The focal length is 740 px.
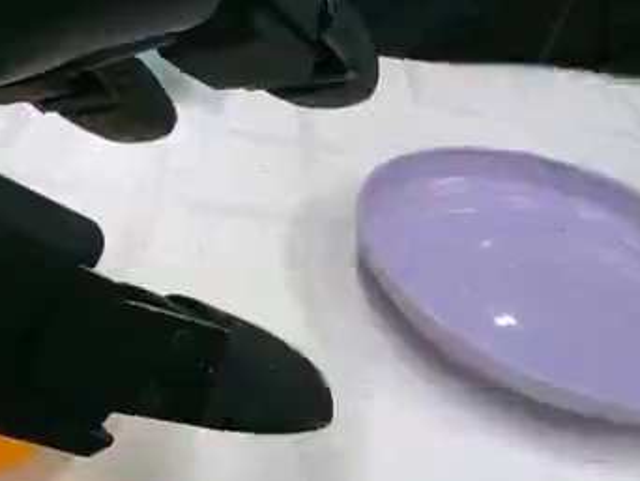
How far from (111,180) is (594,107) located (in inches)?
15.95

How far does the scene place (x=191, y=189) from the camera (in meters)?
0.406

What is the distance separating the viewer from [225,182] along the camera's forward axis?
0.418m

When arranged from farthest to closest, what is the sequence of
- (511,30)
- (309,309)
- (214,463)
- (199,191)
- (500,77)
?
(511,30), (500,77), (199,191), (309,309), (214,463)

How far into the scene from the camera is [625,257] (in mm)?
414

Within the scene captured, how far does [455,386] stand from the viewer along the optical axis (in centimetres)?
32.0

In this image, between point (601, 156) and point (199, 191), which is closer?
point (199, 191)

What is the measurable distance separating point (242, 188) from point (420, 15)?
482 millimetres

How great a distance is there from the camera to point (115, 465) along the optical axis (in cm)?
25.3

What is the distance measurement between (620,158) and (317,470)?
1.222 feet

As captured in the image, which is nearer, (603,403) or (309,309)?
(603,403)

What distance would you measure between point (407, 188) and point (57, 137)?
0.679ft

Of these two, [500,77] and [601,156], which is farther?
[500,77]

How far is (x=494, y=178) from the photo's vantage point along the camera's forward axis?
0.439 m

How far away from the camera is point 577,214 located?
0.432 metres

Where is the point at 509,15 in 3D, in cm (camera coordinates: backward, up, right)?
(-81.4, 24.4, 20.3)

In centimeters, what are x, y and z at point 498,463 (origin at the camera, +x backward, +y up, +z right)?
(-29.1, -8.4, 6.7)

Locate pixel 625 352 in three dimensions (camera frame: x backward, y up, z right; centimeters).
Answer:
(-35.8, -5.1, 13.9)

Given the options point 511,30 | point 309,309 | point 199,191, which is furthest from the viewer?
point 511,30

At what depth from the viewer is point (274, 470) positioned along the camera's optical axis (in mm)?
266

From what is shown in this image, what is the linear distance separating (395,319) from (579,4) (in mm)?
594

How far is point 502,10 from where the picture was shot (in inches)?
31.94

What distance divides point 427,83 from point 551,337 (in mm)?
297
